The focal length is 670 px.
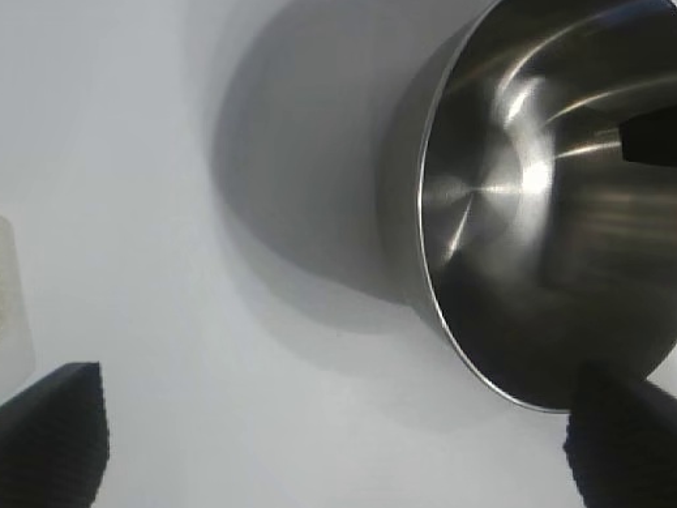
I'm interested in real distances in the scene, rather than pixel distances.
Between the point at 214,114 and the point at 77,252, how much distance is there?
0.091m

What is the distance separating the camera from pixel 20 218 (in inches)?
11.51

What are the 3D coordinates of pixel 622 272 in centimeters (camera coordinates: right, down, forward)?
(15.6, 1.0, 37.0)

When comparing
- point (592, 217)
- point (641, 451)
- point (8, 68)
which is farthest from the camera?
point (592, 217)

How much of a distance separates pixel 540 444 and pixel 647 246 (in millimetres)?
161

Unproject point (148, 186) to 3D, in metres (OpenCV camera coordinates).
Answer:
(-0.089, -0.032, 0.317)

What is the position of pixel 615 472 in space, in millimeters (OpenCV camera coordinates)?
(44, 34, 107)

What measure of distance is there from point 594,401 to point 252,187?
25.0 centimetres

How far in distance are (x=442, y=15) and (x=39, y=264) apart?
254mm

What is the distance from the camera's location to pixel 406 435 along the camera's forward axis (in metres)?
0.402

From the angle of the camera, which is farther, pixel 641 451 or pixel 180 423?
pixel 180 423

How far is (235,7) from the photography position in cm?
32.9

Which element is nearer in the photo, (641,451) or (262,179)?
(641,451)

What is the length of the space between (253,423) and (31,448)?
26.5 cm

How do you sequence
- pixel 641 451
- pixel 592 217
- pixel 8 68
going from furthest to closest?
pixel 592 217, pixel 8 68, pixel 641 451

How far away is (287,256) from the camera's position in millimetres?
353

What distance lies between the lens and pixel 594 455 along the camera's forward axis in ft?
0.374

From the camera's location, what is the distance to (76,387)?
11.1 centimetres

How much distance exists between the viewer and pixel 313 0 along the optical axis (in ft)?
1.144

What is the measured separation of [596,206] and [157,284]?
241mm

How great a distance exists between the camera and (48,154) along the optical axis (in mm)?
296

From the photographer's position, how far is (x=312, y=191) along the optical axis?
14.01 inches
